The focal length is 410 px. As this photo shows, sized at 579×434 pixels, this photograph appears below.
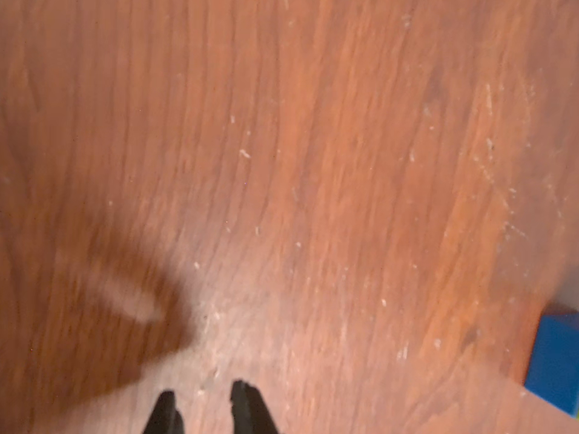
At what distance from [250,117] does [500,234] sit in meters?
0.112

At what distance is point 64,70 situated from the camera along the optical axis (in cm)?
7.5

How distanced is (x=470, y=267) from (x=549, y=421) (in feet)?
0.338

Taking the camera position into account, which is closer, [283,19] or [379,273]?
[283,19]

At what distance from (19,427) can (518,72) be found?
179 millimetres

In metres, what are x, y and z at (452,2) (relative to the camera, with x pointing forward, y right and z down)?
(0.129, 0.049, -0.062)

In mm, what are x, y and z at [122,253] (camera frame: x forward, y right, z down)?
(92, -40, 8)

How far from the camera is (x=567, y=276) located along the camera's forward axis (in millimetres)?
200

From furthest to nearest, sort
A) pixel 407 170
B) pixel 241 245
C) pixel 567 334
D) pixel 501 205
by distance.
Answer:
pixel 567 334
pixel 501 205
pixel 407 170
pixel 241 245

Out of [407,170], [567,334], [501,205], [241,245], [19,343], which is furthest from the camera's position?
[567,334]

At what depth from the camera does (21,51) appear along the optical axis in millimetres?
70

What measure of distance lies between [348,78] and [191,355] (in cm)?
8.3

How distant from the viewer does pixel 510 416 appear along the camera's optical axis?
7.96 inches

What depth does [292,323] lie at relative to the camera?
12.6 cm

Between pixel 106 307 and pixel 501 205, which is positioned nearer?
pixel 106 307

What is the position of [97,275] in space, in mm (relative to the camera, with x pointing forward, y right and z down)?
(90, -45, 13)

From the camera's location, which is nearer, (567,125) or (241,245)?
(241,245)

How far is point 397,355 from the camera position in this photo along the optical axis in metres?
0.155

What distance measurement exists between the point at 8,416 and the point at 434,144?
0.448 ft

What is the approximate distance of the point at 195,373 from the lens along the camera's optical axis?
0.367 ft

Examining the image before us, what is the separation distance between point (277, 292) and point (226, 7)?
73 mm

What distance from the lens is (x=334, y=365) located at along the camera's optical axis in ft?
0.458

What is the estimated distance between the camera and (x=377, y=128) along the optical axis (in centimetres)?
12.5
